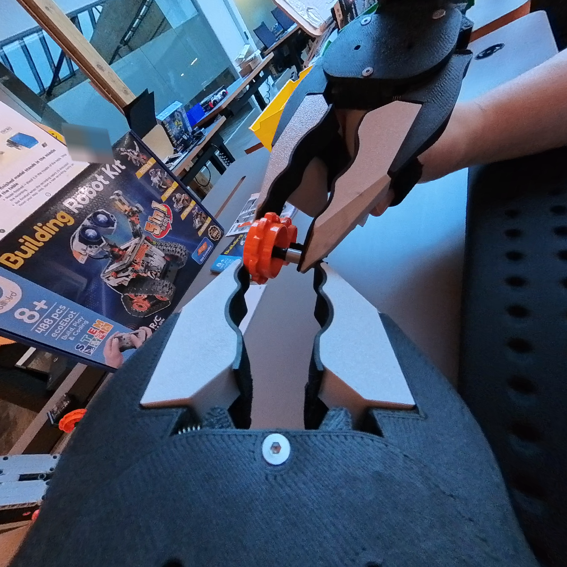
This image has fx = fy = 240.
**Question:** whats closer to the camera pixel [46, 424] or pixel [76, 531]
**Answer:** Pixel [76, 531].

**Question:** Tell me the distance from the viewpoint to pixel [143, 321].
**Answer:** 391 mm.

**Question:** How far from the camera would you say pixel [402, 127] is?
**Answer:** 119 mm.

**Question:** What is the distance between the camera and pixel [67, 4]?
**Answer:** 3082 mm.

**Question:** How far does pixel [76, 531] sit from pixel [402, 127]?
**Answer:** 171 mm.

